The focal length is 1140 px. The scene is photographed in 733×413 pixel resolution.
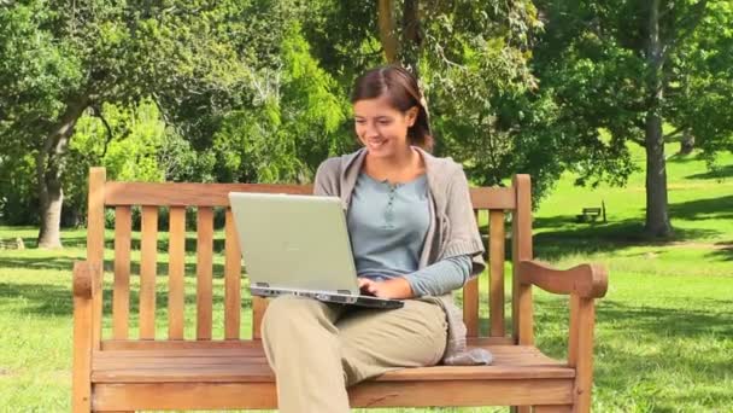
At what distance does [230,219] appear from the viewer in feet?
15.0

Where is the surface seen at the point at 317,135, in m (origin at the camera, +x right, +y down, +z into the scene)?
(-1.27, -1.83, 29.55)

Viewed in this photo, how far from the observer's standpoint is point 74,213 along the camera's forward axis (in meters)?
46.8

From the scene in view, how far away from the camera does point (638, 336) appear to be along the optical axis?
9.94m

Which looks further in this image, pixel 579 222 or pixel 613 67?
pixel 579 222

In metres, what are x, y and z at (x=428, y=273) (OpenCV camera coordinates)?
(0.21, 0.23, 3.90)

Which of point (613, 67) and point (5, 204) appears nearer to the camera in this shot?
point (613, 67)

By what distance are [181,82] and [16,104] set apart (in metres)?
3.63

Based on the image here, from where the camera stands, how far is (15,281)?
59.4 ft

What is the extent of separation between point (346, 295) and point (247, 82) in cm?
2729

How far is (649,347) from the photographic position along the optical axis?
8969mm

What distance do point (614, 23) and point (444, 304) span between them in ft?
107

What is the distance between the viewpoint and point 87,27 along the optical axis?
2352cm

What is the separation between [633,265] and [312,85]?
9936mm

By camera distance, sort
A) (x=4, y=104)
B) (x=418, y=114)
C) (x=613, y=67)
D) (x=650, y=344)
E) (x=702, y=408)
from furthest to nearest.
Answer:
(x=613, y=67)
(x=4, y=104)
(x=650, y=344)
(x=702, y=408)
(x=418, y=114)

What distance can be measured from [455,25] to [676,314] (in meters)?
5.32

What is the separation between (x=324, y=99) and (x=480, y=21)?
11844mm

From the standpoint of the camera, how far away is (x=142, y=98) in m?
26.7

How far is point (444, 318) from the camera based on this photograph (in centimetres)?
390

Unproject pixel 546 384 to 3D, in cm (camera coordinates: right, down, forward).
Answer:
(59, 59, 374)

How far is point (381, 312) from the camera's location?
149 inches

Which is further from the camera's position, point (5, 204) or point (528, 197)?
point (5, 204)

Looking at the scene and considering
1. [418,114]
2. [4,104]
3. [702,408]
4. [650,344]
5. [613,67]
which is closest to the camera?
[418,114]
